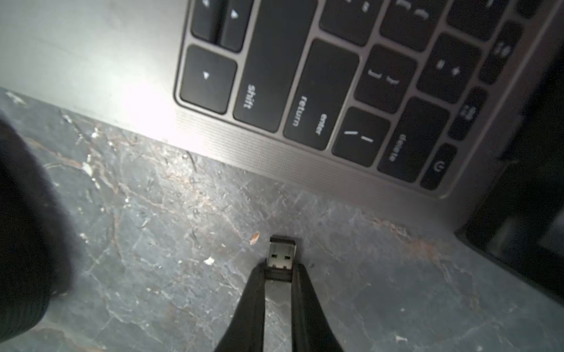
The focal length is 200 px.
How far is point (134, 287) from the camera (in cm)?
9.9
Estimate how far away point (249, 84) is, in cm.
6.9
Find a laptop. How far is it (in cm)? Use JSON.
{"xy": [91, 61], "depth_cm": 7.0}
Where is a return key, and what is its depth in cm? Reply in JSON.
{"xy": [308, 100], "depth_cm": 7.0}
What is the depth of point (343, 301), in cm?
10.2
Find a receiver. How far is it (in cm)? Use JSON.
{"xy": [282, 256], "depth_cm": 9.2}
